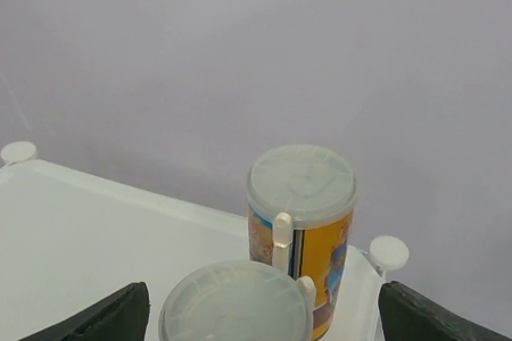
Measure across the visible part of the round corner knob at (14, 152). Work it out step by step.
Real span ≈ 3.6 cm
Edges: (1, 155), (36, 148)
Apparent span = sqrt((36 - 1)^2 + (155 - 148)^2) = 36 px
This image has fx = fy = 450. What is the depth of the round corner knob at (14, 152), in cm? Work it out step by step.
Distance from the camera = focal length * real span / apparent span = 450 * 3.6 / 36 = 45.0 cm
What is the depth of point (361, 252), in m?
0.408
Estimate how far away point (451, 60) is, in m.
0.387
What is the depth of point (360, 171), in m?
0.495
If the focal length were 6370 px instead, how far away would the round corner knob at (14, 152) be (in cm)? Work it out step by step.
Distance from the camera = focal length * real span / apparent span = 6370 * 3.6 / 36 = 637.0 cm
